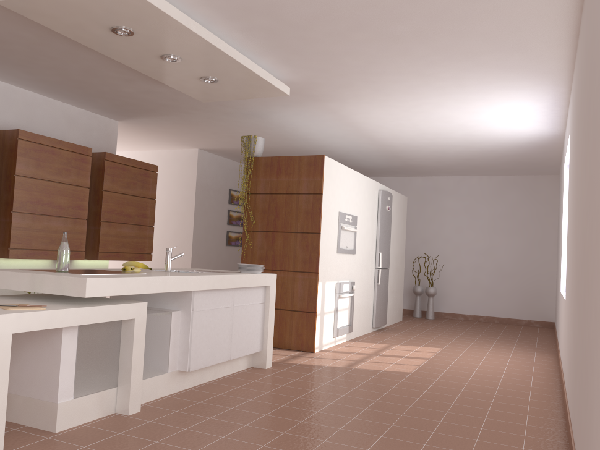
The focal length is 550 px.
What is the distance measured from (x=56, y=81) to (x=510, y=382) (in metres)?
4.92

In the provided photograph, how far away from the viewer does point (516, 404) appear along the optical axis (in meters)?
3.85

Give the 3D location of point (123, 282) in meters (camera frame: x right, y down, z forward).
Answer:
(-0.97, 0.32, 3.02)

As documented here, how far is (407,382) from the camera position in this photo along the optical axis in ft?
14.3

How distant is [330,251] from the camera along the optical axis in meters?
5.82

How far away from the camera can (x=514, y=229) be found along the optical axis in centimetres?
920

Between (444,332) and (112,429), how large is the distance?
564 cm

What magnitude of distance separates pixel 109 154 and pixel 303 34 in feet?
10.5

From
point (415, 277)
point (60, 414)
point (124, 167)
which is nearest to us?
point (60, 414)

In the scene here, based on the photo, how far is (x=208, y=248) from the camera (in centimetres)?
862

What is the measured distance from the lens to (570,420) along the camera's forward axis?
3.17 meters

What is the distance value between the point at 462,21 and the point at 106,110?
167 inches

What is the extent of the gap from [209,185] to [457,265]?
14.6ft

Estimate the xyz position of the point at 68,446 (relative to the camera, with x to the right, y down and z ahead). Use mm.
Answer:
(-1107, 1059, 2613)

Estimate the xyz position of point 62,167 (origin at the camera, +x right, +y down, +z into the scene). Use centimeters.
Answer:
(-240, -58, 554)

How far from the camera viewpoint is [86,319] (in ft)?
9.30

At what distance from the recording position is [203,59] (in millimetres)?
3997

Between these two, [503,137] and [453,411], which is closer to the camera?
[453,411]

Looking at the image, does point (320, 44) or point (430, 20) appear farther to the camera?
point (320, 44)

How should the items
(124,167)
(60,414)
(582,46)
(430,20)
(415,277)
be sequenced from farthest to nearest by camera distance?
(415,277) > (124,167) > (430,20) > (582,46) > (60,414)

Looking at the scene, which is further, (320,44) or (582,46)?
(320,44)

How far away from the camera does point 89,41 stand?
3775 millimetres

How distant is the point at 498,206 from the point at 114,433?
26.0 ft
